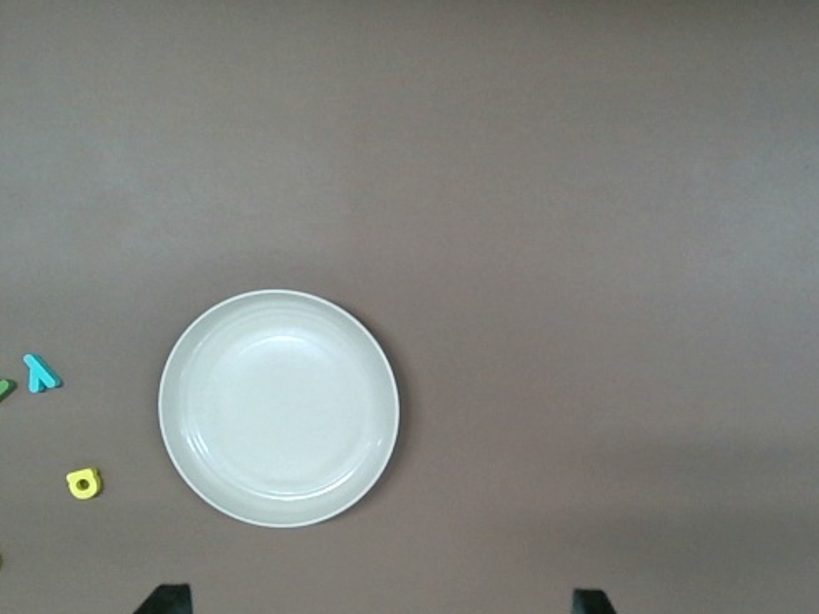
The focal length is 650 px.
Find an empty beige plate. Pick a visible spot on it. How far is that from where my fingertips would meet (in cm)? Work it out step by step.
Where the fingertips would meet: at (387, 603), depth ≈ 16.4 cm
Empty beige plate: at (278, 406), depth ≈ 54.8 cm
Forward = object depth − fingertip depth = 54.8 − 16.4 = 38.4 cm
Right of the fingertips ≈ -11.8 cm
Down from the fingertips ≈ -2.7 cm
Total distance = √(forward² + right² + down²) = √(38.4² + (-11.8)² + (-2.7)²) = 40.3 cm
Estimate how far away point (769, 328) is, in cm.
54.0
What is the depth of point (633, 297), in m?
0.538
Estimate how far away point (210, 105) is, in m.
0.526
